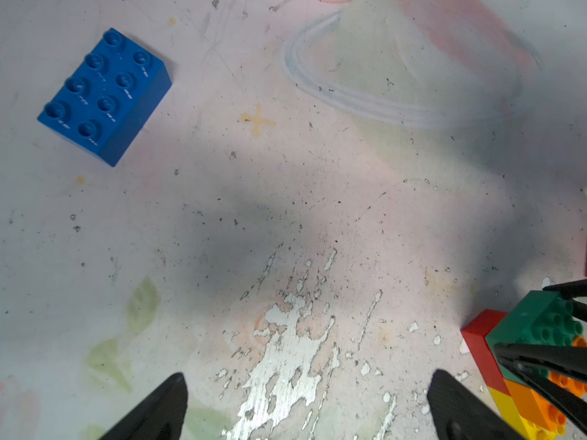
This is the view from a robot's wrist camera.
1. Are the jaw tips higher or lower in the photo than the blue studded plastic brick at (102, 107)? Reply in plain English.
In the photo, the jaw tips appear lower than the blue studded plastic brick at (102, 107).
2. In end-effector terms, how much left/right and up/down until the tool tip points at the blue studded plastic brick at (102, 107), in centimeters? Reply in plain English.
Move the gripper 11.3 centimeters to the left and 8.4 centimeters up.
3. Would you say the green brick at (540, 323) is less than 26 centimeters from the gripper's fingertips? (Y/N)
Y
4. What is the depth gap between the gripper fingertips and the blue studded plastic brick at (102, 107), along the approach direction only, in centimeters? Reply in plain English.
8.9 centimeters forward.
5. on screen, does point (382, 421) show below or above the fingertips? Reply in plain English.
Point (382, 421) appears below the fingertips in the shot.
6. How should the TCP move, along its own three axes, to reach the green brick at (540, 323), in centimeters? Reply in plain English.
In the gripper frame, the offset from the fingertips to the green brick at (540, 323) is 15.9 centimeters to the right, 4.1 centimeters down and 6.4 centimeters forward.
